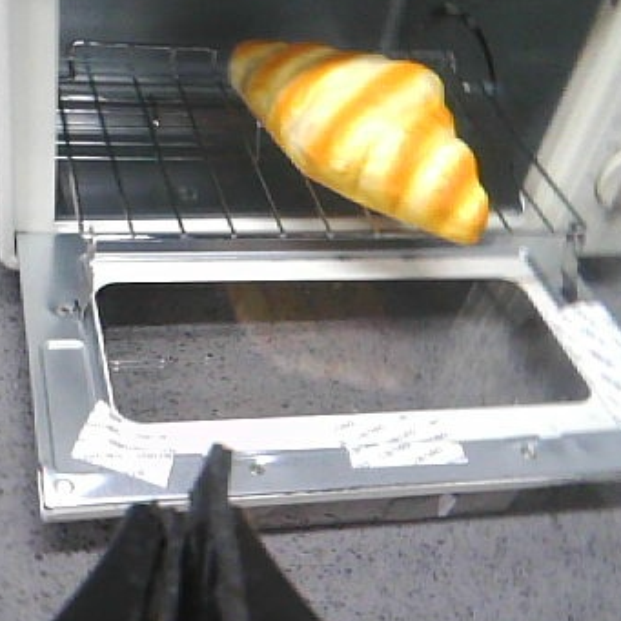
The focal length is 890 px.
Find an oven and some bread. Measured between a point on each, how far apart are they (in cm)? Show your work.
Oven: pixel (385, 372), depth ≈ 45.1 cm
Bread: pixel (361, 121), depth ≈ 39.7 cm
Offset in the image plane ≈ 11.4 cm
Depth offset = 45.1 − 39.7 = 5.4 cm
Distance = √(offset in the image plane² + depth offset²) = √(11.4² + 5.4²) = 12.6 cm
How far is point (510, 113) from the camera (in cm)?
49.7
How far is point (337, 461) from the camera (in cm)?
35.3
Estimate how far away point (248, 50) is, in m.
0.460
